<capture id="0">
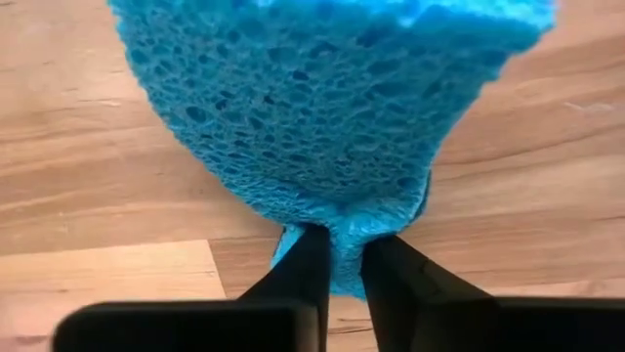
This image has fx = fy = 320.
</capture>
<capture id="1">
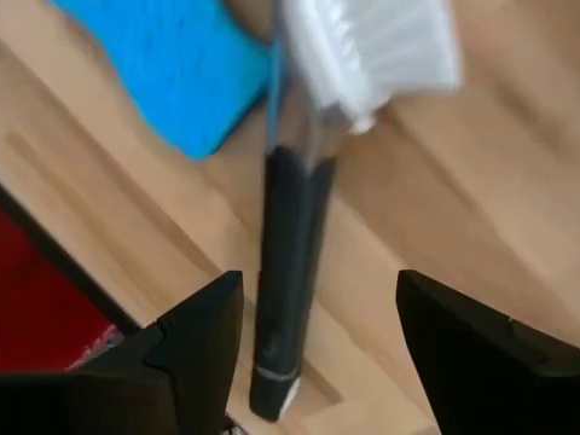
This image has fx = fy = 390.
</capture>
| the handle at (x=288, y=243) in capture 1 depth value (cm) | 19 |
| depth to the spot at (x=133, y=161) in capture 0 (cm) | 12 |
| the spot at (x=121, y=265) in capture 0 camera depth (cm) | 13 |
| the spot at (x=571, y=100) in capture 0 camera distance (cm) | 11 |
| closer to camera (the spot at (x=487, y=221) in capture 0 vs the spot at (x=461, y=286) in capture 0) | spot at (x=461, y=286) in capture 0 |
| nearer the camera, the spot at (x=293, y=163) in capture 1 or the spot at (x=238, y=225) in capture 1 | spot at (x=293, y=163) in capture 1 |
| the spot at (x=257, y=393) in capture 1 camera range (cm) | 25 |
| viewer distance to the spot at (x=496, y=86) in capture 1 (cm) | 15 |
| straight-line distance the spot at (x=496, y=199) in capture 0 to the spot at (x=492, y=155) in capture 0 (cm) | 2 |
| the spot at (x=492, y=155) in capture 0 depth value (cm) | 11 |
